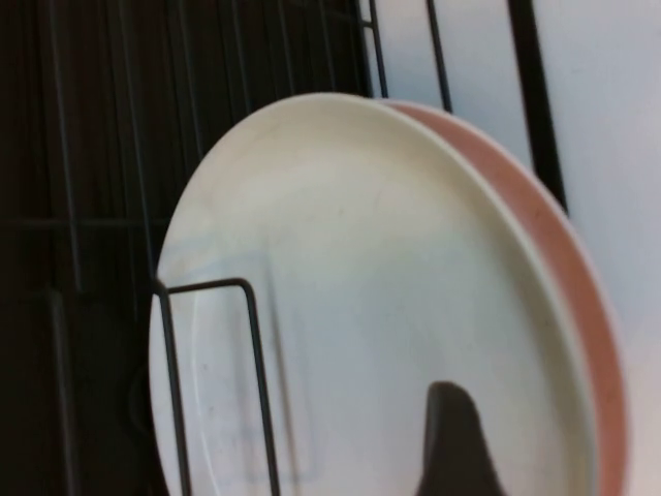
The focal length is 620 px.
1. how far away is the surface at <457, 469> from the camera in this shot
About 0.083 m from the camera.
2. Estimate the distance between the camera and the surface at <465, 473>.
It's 0.082 m away.
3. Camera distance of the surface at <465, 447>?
I'd say 0.089 m.
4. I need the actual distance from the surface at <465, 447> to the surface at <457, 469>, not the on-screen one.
About 0.006 m.
